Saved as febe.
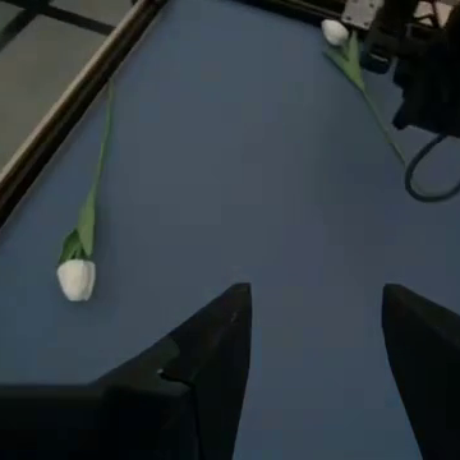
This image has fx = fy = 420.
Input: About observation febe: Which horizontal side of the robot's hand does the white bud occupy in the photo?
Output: left
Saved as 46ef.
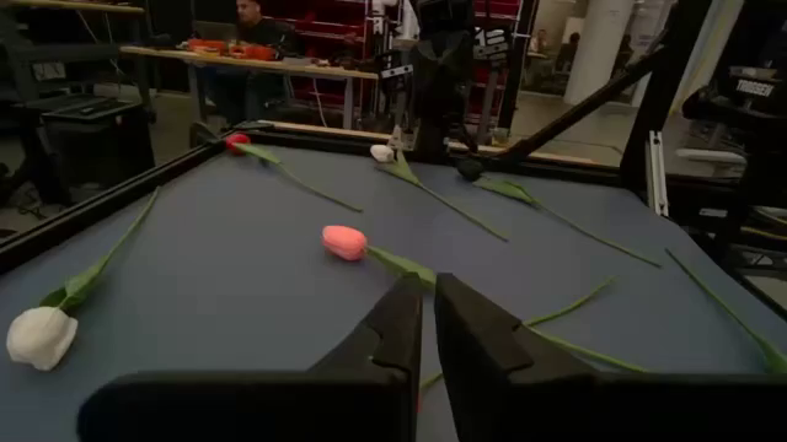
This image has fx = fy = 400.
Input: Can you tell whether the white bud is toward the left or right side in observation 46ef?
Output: left
